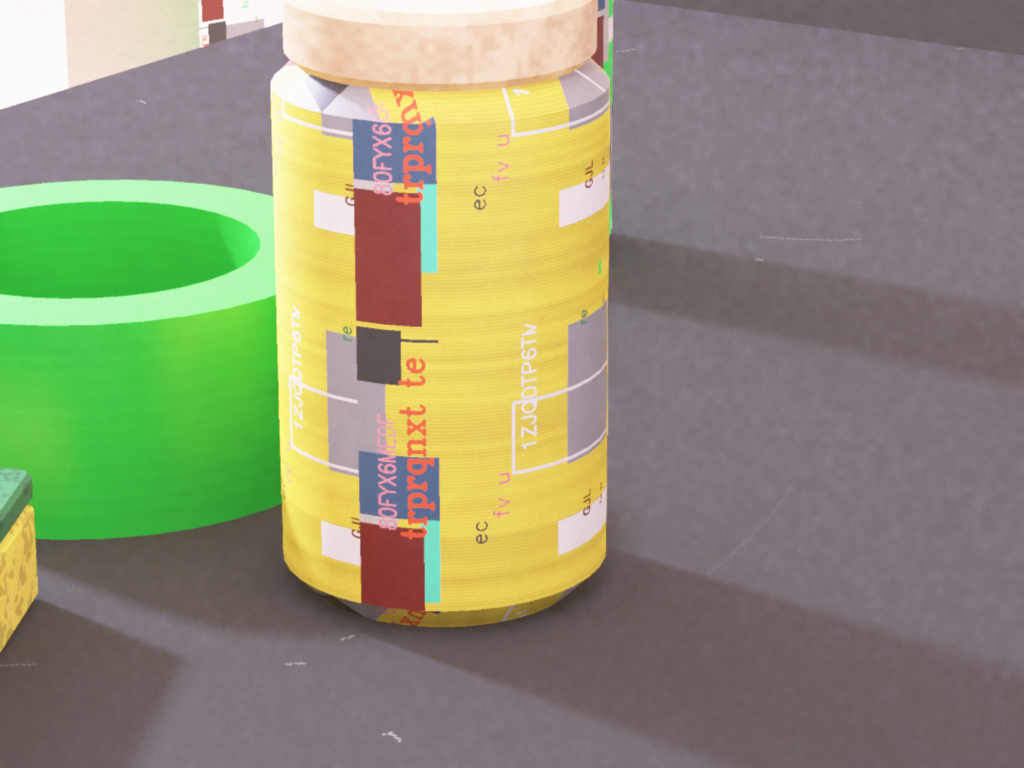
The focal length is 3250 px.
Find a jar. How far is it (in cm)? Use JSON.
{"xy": [442, 304], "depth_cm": 61.9}
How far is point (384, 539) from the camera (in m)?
0.637
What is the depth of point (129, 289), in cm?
77.2
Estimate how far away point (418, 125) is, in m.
0.608
